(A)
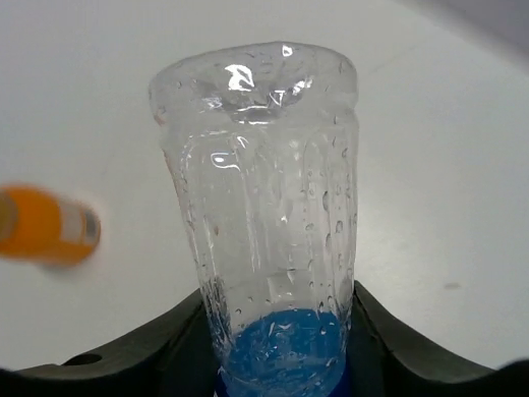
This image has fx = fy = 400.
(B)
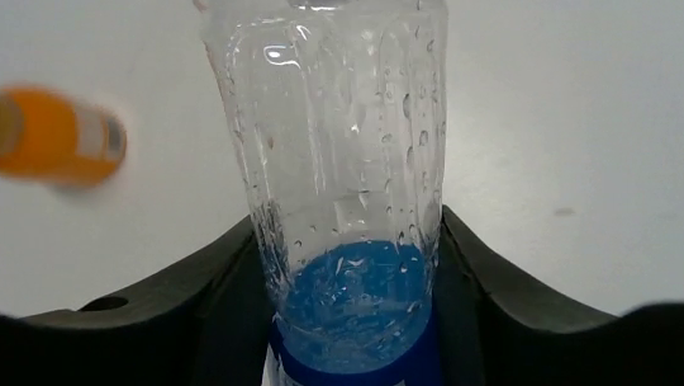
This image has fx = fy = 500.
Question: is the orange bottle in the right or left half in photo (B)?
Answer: Left.

